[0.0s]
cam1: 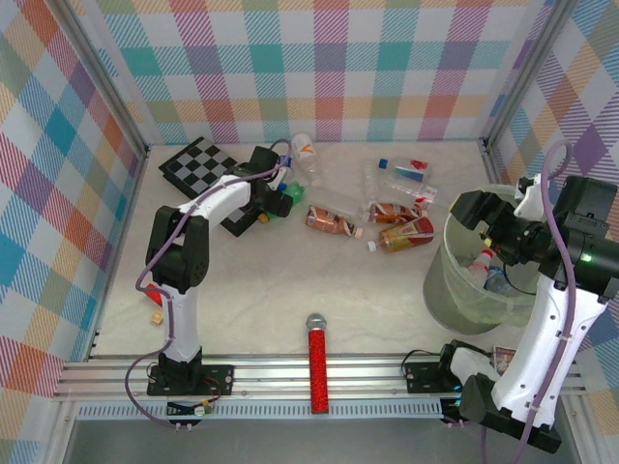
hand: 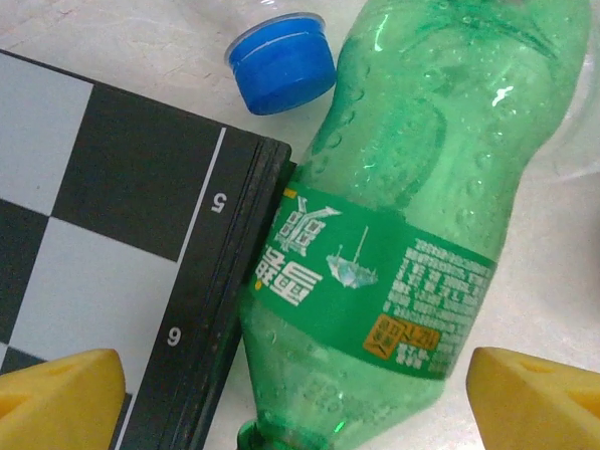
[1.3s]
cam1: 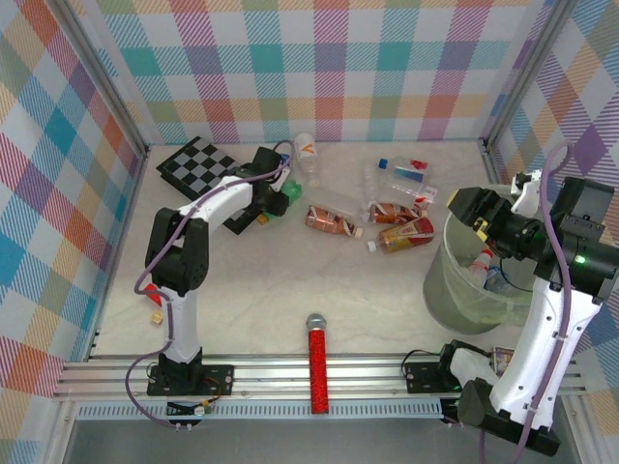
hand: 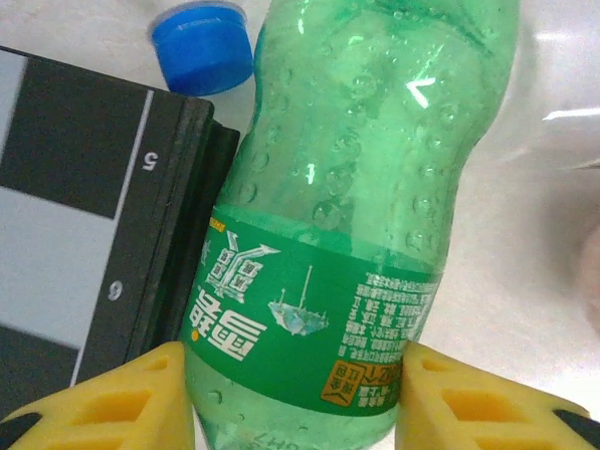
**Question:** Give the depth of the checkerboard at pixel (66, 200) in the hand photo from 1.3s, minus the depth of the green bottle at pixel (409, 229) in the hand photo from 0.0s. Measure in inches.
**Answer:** 1.2

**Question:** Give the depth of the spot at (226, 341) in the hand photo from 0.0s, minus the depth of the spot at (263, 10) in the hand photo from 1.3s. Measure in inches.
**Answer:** -1.7

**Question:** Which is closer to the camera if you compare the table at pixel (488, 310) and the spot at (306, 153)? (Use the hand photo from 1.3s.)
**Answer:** spot at (306, 153)

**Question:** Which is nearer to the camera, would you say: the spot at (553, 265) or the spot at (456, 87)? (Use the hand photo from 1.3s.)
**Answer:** spot at (456, 87)

